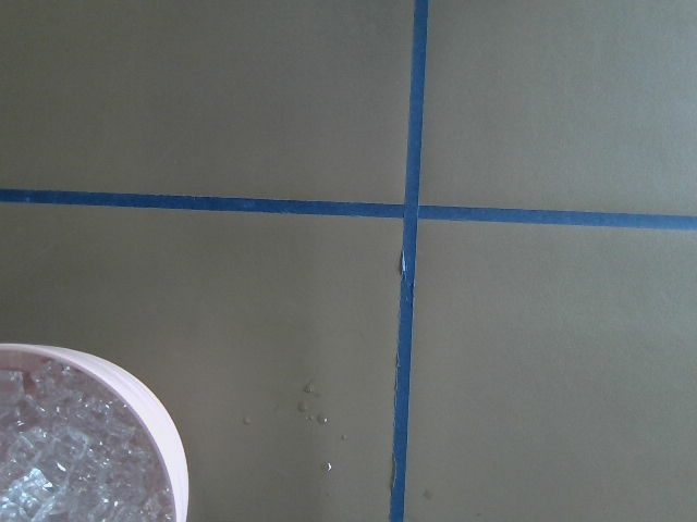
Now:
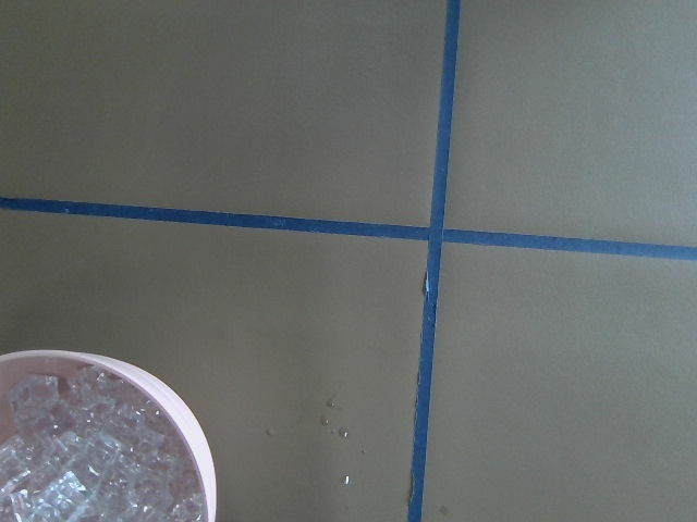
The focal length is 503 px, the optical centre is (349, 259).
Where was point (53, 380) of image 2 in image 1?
[18, 374]
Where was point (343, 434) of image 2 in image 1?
[322, 420]
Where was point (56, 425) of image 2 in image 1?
[21, 421]
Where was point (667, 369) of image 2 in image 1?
[653, 342]
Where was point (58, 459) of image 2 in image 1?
[24, 456]
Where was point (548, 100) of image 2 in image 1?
[524, 67]
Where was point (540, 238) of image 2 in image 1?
[519, 212]
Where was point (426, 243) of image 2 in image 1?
[401, 220]
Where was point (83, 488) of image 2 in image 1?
[50, 485]
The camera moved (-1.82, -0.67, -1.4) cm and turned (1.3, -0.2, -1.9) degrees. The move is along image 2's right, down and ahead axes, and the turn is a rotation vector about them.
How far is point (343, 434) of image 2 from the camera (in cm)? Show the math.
Match in image 1: (322, 420)
Lens distortion: small
Corrected for the turn = (322, 420) rotated by (-1.3, 0.2, 1.9) degrees = (318, 432)
Parallax in x = 318 - 343 = -25 px
Pixels from centre = 318 - 349 = -31 px
Depth = (focal length · move right - pixels from centre · move ahead) / parallax = (503 · (-1.82) - (-31) · (-1.4)) / (-25) = (-915.46 - 43.4) / (-25) = -958.86 / (-25) = 38.4 cm
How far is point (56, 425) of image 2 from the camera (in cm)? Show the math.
Match in image 1: (21, 421)
Lens distortion: small
Corrected for the turn = (21, 421) rotated by (-1.3, 0.2, 1.9) degrees = (16, 422)
Parallax in x = 16 - 56 = -40 px
Pixels from centre = 16 - 349 = -333 px
Depth = (focal length · move right - pixels from centre · move ahead) / parallax = (503 · (-1.82) - (-333) · (-1.4)) / (-40) = (-915.46 - 466.2) / (-40) = -1381.66 / (-40) = 34.5 cm
